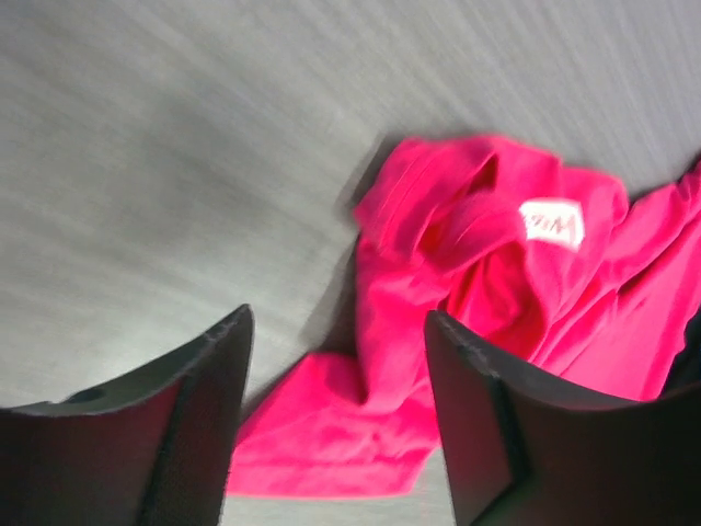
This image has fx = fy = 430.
The crimson shirt near (378, 329), as compared with the small white label near (551, 223), is found further to the left in the image.
Sliding the crimson shirt near (378, 329) over to the small white label near (551, 223) would move it in the image in this vertical direction: up.
